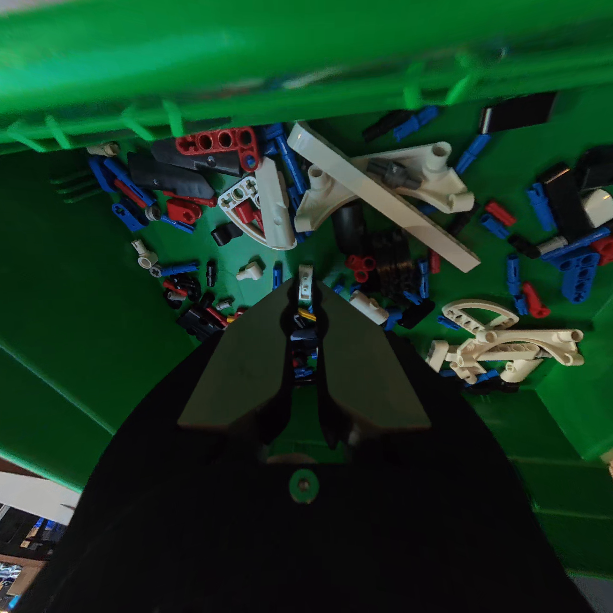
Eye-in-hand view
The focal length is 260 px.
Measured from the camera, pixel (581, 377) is 160 millimetres away.
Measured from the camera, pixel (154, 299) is 162 millimetres away.
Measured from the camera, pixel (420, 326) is 167 millimetres away.
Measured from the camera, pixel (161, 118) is 44 millimetres away.
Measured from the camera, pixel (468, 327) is 159 millimetres away.
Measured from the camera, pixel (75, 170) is 113 millimetres away.
